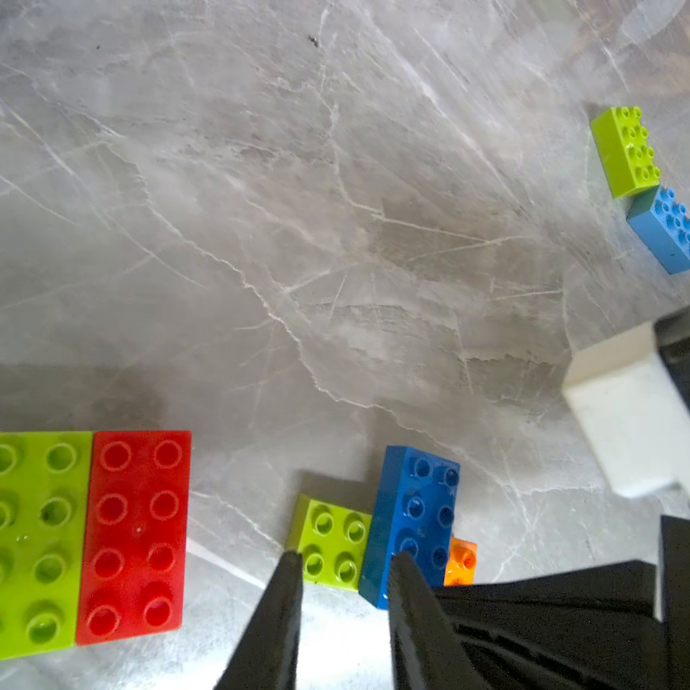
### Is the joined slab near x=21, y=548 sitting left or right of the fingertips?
Left.

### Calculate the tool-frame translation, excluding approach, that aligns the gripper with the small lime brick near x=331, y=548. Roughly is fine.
1 centimetre left, 7 centimetres down.

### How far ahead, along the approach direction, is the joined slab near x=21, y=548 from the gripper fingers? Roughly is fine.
Approx. 2 centimetres.

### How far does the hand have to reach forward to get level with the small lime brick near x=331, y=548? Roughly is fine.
Approx. 6 centimetres.

